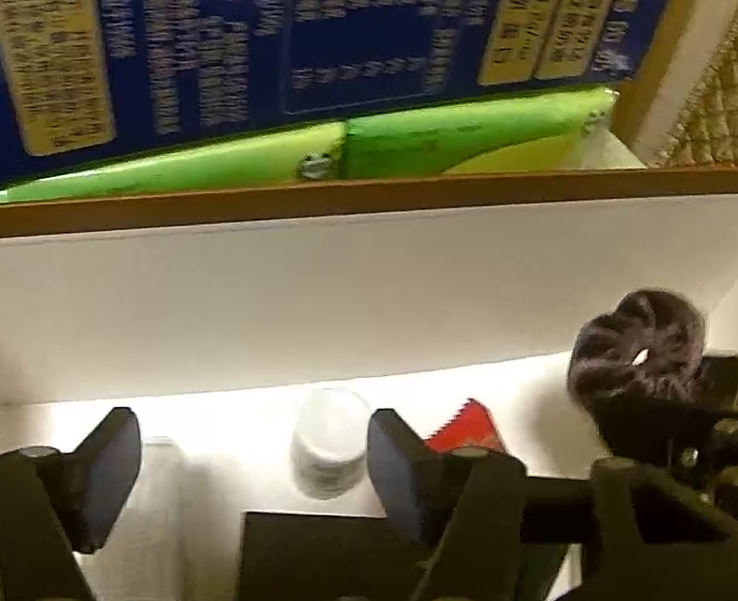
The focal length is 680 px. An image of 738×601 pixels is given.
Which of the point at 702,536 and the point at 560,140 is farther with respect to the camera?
the point at 560,140

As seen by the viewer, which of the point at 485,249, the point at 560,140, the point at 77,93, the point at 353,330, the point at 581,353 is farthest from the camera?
the point at 560,140

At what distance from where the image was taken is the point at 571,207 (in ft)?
0.71

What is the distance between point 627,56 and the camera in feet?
0.87

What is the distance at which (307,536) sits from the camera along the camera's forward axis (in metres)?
0.20

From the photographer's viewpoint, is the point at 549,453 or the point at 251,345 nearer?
the point at 251,345

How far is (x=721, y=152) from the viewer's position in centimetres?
72.6

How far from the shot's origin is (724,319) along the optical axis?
0.993ft

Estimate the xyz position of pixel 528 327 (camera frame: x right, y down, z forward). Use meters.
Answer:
(0.067, 0.012, 0.276)

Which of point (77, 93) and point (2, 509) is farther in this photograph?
point (77, 93)

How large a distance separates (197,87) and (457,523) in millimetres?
160

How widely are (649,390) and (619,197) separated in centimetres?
6.9

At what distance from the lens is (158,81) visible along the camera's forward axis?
0.19 meters

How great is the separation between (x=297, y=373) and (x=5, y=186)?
0.13 meters

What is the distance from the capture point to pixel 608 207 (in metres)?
0.22

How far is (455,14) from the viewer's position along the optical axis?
0.21 m

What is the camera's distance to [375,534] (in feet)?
0.66

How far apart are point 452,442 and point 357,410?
0.136 ft

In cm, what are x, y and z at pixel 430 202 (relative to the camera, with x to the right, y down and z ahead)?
(1.9, -2.9, 20.1)

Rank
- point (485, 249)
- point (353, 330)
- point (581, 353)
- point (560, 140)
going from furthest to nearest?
point (560, 140) > point (353, 330) > point (485, 249) > point (581, 353)

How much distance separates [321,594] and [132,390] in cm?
11.6

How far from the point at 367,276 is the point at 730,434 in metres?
0.12

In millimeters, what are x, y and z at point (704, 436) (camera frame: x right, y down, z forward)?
(92, 37, 165)
